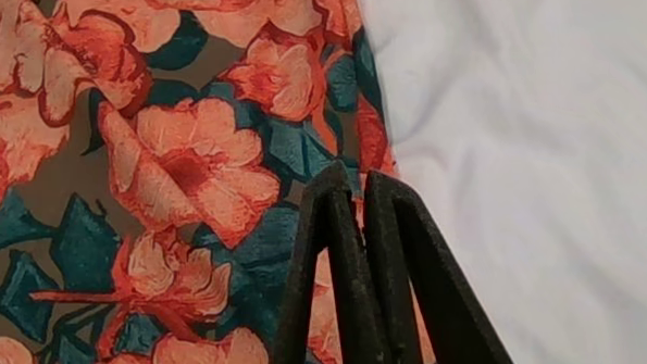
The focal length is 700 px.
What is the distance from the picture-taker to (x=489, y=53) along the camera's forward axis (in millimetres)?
389

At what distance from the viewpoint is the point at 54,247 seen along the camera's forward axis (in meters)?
0.329

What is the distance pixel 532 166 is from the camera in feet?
1.139

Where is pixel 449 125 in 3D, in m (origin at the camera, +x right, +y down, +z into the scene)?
(0.064, -0.028, 0.363)

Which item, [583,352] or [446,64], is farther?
[446,64]

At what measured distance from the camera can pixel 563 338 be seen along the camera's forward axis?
294mm

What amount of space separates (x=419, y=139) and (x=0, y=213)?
0.212m

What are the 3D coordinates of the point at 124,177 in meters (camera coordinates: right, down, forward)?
(-0.097, -0.002, 0.341)

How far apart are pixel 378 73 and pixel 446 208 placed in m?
0.090

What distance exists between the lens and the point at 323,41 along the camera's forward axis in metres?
0.386

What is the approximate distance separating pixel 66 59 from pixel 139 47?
4.5 cm

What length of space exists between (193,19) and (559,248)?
0.244 meters

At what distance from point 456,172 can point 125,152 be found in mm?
162

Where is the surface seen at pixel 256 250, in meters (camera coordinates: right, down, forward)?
(-0.031, 0.032, 0.325)

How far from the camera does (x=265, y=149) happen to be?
14.30 inches

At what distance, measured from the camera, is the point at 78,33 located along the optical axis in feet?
1.348

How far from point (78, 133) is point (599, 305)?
267 millimetres

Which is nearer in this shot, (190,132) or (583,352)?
(583,352)

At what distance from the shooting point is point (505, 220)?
331 millimetres

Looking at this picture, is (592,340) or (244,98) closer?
(592,340)

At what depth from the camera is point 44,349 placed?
0.984 feet
